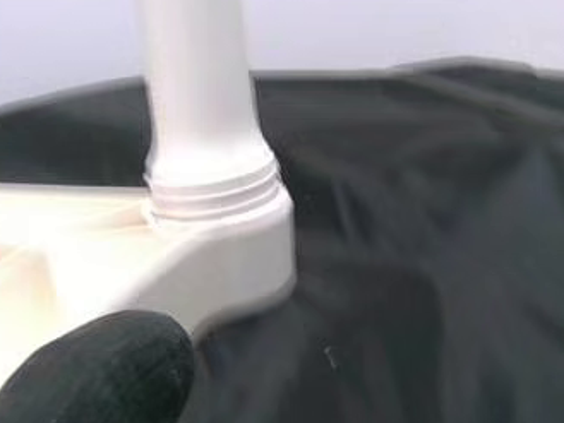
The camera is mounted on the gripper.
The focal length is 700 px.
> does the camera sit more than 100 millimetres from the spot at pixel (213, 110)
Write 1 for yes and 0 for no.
1
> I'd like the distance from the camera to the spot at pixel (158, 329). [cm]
Around 9.2 centimetres
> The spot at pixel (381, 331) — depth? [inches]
Around 8.4 inches
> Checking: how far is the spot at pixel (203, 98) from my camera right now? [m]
Around 0.227 metres
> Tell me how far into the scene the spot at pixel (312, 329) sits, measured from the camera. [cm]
Around 21.8 centimetres
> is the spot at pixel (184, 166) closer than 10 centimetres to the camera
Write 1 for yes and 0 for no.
0
